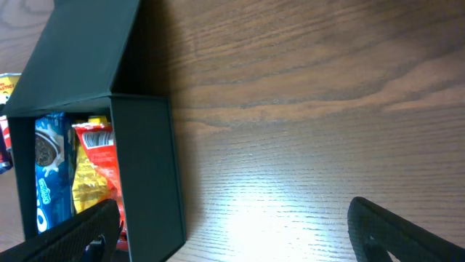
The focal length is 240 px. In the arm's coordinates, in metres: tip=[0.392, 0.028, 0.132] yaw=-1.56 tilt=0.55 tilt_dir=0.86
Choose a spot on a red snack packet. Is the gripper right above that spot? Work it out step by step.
Red snack packet: pixel (94, 132)
Where the gripper would land: (293, 156)
Gap right in the image ≈ -0.220 m
Gap up in the image ≈ 0.018 m
Image right, in the arm's axes = (cos(yaw), sin(yaw)) = (cos(-1.56), sin(-1.56)) = (0.011, -1.000)
Image up, in the arm's axes = (-sin(yaw), cos(yaw)) = (1.000, 0.011)
Move = gap right × image right + gap up × image up = -0.220 × (0.011, -1.000) + 0.018 × (1.000, 0.011) = (0.016, 0.220) m
Goal = tip + move = (0.392, 0.028) + (0.016, 0.220) = (0.408, 0.248) m
Length of the move = √(0.016² + 0.220²) = 0.221 m
Lined up (within 0.02 m)? 0.221 ≥ 0.02, so no
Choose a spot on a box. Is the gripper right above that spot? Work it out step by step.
Box: pixel (68, 83)
Where the gripper would land: (293, 156)
Gap right in the image ≈ -0.220 m
Gap up in the image ≈ 0.071 m
Image right, in the arm's axes = (cos(yaw), sin(yaw)) = (cos(-1.56), sin(-1.56)) = (0.011, -1.000)
Image up, in the arm's axes = (-sin(yaw), cos(yaw)) = (1.000, 0.011)
Move = gap right × image right + gap up × image up = -0.220 × (0.011, -1.000) + 0.071 × (1.000, 0.011) = (0.069, 0.221) m
Goal = tip + move = (0.392, 0.028) + (0.069, 0.221) = (0.461, 0.249) m
Length of the move = √(0.069² + 0.221²) = 0.232 m
Lined up (within 0.02 m)? 0.232 ≥ 0.02, so no
